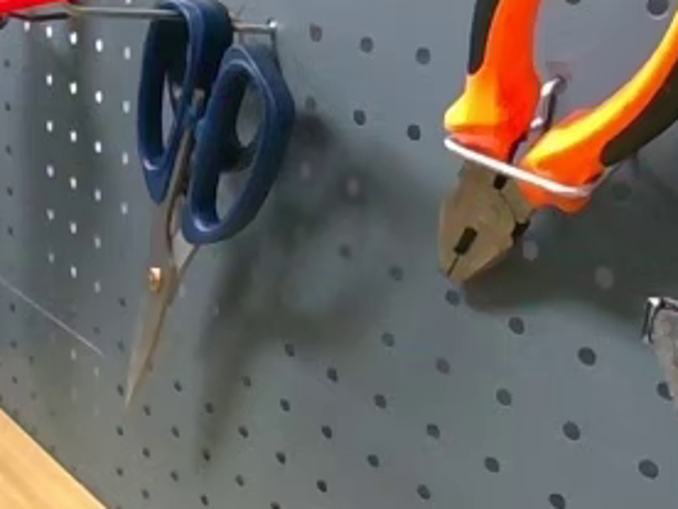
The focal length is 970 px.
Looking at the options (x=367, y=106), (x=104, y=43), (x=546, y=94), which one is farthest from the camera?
(x=104, y=43)

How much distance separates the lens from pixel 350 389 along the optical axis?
1.216 feet

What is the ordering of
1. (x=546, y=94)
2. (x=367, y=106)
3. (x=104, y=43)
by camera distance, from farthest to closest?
(x=104, y=43)
(x=367, y=106)
(x=546, y=94)

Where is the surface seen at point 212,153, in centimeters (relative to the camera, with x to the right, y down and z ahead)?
(-4.7, -3.7, 35.4)

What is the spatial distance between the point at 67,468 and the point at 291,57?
321mm

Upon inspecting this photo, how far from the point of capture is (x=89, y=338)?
51.6 cm

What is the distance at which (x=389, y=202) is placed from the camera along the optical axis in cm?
33.6

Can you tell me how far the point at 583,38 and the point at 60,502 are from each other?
0.370m

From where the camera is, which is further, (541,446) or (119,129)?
(119,129)

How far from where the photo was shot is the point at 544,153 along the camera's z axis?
0.246m

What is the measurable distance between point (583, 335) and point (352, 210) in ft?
0.317

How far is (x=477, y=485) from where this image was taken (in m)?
0.333

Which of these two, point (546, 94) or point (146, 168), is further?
point (146, 168)

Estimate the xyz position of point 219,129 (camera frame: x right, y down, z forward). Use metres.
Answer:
(-0.043, -0.045, 0.350)

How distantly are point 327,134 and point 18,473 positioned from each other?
0.297 m

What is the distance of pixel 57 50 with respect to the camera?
47.8 centimetres

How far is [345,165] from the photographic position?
1.140ft

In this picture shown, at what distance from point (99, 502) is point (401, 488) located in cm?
21.7

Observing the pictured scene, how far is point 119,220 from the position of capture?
46.9 centimetres

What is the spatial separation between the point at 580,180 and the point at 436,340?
10.3cm

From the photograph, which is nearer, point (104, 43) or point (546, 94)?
point (546, 94)

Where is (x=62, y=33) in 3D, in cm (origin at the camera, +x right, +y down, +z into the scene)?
(-13.7, -11.0, 47.1)

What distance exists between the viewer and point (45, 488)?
1.688 feet
